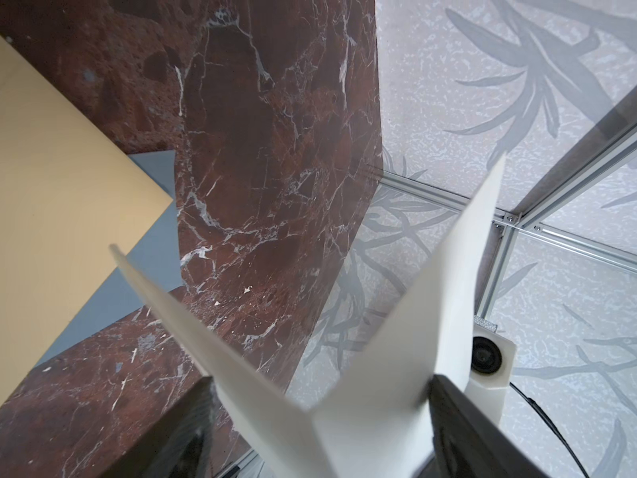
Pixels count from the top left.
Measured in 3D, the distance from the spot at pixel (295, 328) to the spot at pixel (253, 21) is 493 millimetres.
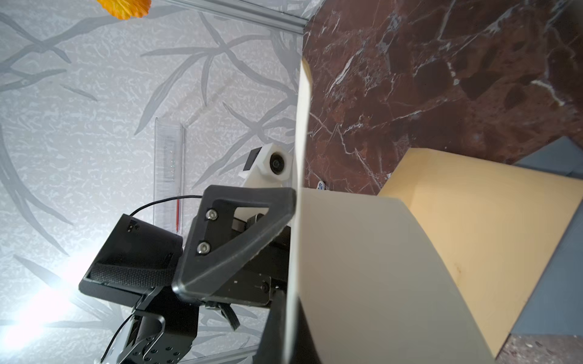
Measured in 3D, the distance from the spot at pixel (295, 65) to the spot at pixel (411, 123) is 497 millimetres.
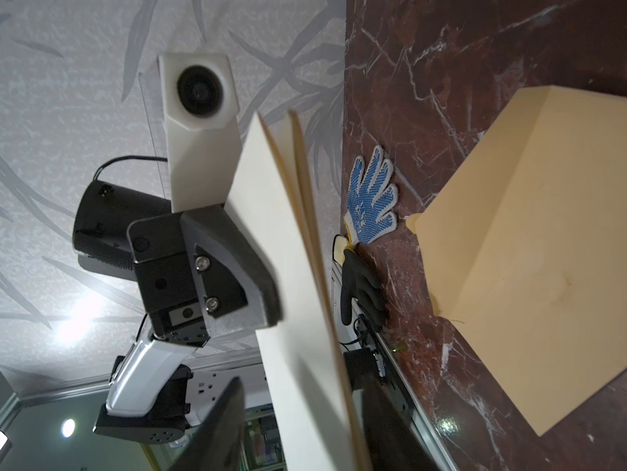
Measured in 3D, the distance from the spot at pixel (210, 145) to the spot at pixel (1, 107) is 645 millimetres.
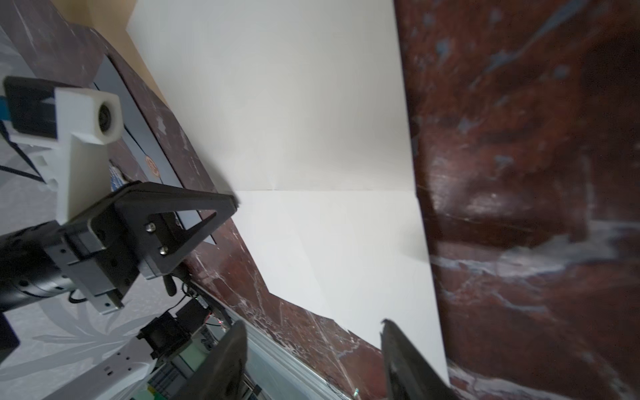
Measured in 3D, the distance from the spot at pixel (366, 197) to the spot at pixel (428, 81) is 55 millimetres.
